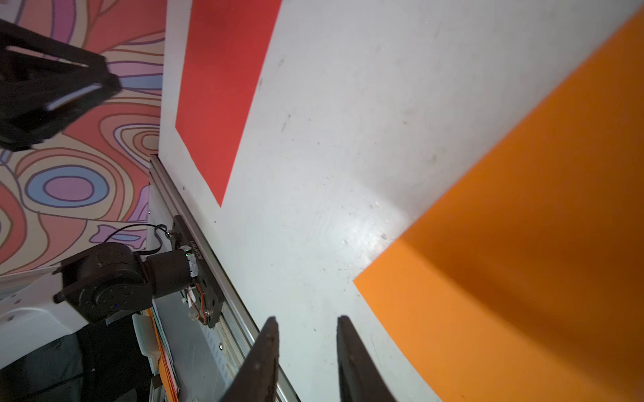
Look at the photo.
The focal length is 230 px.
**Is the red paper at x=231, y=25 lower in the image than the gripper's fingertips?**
no

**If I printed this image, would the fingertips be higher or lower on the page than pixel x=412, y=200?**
lower

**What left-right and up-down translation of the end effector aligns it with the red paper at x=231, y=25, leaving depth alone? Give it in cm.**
left: 9.5, then up: 14.0

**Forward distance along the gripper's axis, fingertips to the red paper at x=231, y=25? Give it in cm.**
25.3

